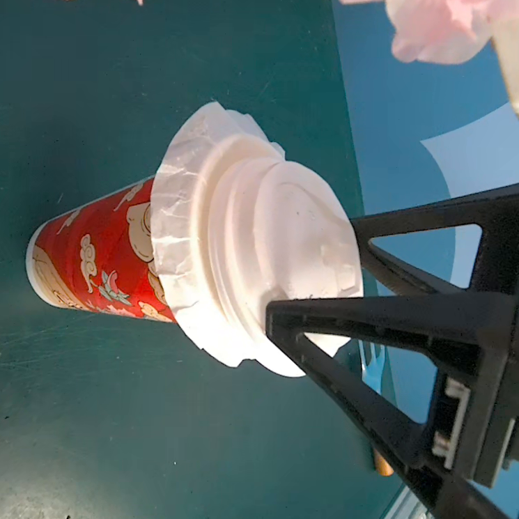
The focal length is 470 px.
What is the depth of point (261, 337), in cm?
17.9
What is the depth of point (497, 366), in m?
0.13
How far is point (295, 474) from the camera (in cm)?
49.7
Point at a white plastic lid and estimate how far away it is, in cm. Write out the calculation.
Location: (253, 234)
Endpoints: (179, 325), (309, 170)
Size in pixels = sqrt((309 - 179)**2 + (325 - 170)**2) = 202 px
Actual size ~ 8.3 cm
Distance from the camera = focal length * actual size / size in pixels = 470 * 8.3 / 202 = 19.3 cm
